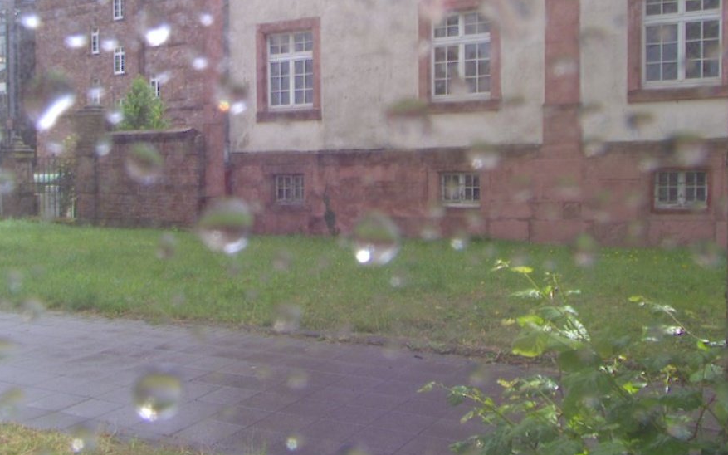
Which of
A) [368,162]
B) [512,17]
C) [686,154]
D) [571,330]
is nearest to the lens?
[571,330]

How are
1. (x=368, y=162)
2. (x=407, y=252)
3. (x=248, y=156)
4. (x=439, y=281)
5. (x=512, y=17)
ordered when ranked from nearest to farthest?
1. (x=439, y=281)
2. (x=407, y=252)
3. (x=512, y=17)
4. (x=368, y=162)
5. (x=248, y=156)

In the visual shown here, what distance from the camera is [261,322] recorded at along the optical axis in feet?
23.6

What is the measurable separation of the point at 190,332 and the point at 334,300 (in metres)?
1.59

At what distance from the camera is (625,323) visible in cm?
661

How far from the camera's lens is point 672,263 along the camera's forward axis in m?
10.5

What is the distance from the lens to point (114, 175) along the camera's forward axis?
19.1 m

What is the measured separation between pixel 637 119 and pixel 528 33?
2.36m

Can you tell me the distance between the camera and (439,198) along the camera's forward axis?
15.6 m

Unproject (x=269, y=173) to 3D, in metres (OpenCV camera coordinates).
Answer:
(-2.05, -1.10, 17.30)

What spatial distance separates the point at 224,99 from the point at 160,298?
1022 centimetres

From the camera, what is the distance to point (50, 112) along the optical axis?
63669 mm

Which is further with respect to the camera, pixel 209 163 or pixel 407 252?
pixel 209 163

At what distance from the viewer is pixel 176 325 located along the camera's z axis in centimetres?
726

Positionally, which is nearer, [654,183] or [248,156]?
[654,183]

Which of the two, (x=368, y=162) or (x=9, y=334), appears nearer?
(x=9, y=334)

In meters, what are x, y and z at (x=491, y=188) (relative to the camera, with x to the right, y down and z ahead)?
(2.29, -0.70, 15.13)

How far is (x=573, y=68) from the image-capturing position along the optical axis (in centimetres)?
1438

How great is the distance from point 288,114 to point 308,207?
1943mm

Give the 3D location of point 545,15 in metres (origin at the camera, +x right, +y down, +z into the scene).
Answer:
(3.16, -3.58, 14.53)

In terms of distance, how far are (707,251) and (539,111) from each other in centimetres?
397

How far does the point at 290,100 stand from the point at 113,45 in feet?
143

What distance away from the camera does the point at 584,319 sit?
6823 mm
